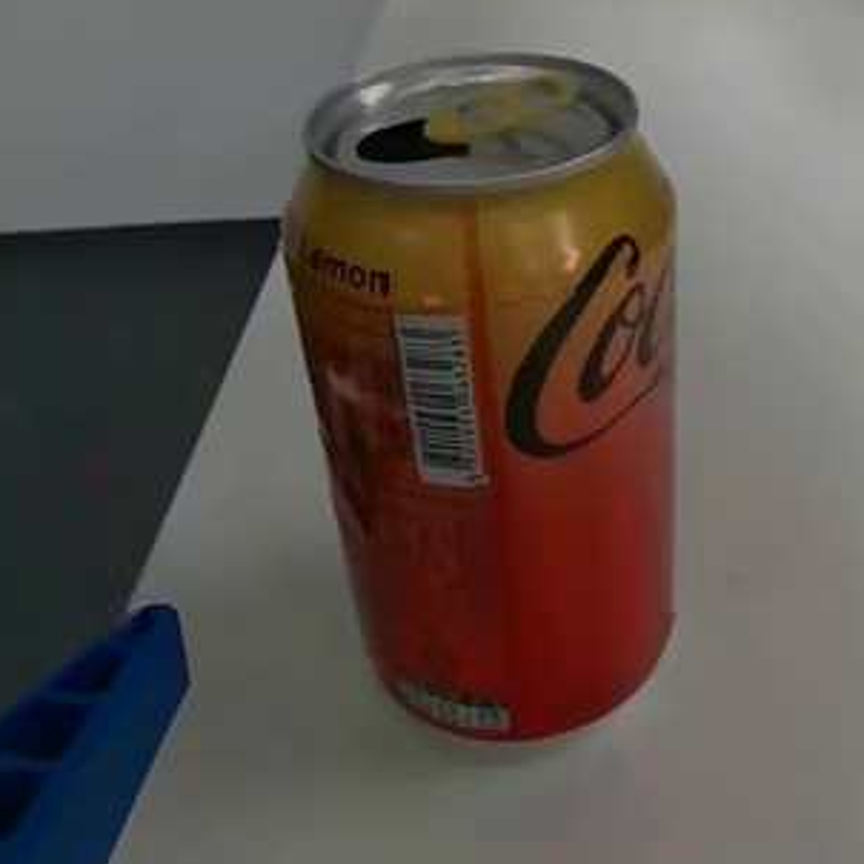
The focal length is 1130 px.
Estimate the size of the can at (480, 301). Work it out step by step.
True size ≈ 12.8 cm
Edge pixels: (480, 58), (480, 739)
Size in the image = 739 - 58 = 681 px
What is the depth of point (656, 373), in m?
0.190
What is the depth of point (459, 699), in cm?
21.2
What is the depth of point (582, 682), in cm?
21.3
